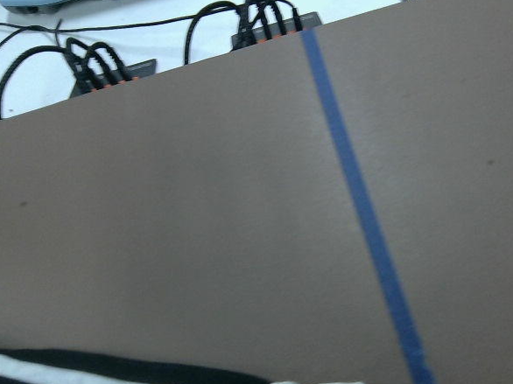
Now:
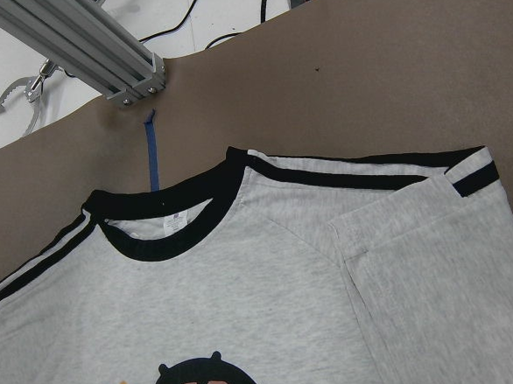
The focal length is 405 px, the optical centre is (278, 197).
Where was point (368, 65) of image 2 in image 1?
[104, 203]
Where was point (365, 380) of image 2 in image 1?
out of view
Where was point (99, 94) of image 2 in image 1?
out of view
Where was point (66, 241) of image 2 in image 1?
out of view
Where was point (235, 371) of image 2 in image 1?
out of view
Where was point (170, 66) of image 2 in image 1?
out of view
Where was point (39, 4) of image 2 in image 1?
out of view
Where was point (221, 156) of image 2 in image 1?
out of view
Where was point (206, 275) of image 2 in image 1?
out of view
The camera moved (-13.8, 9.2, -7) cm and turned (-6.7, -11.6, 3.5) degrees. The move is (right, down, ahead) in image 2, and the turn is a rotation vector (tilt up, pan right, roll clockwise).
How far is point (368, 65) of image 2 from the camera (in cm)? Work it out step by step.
Match in image 1: (104, 203)
Lens distortion: small
With the camera's turn undone = (104, 203) rotated by (6.7, 11.6, -3.5) degrees = (193, 164)
Disparity in x = 193 - 368 = -175 px
Pixels from centre = 193 - 278 = -85 px
Depth = (focal length · move right - pixels from centre · move ahead) / disparity = (405 · (-13.8) - (-85) · (-7)) / (-175) = (-5589 - 595) / (-175) = -6184 / (-175) = 35.3 cm
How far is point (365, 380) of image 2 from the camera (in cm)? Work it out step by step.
Match in image 1: out of view, so can't triangulate
Estimated depth ≈ 28.2 cm
